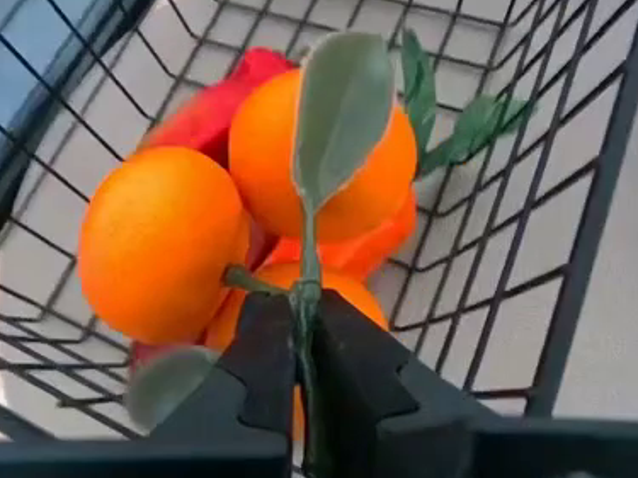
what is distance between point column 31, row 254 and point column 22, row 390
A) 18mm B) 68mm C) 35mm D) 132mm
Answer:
B
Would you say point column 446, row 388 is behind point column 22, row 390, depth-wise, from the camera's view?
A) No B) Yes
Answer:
A
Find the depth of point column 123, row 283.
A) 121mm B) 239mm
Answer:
A
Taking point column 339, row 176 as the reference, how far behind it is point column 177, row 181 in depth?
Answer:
25mm
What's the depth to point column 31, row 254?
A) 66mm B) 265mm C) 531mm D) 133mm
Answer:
B
